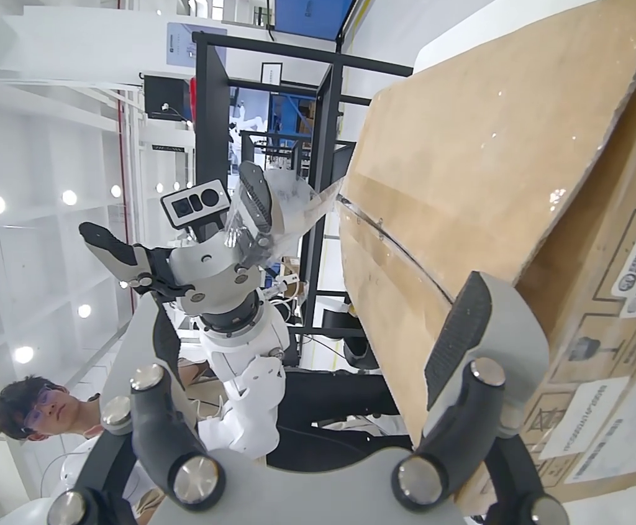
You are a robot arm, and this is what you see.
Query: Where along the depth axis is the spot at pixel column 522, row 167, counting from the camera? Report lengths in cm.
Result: about 11.1 centimetres
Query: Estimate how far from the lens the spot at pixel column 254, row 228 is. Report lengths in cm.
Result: about 21.9 centimetres
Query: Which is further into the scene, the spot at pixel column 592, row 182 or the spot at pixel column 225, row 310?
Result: the spot at pixel column 225, row 310
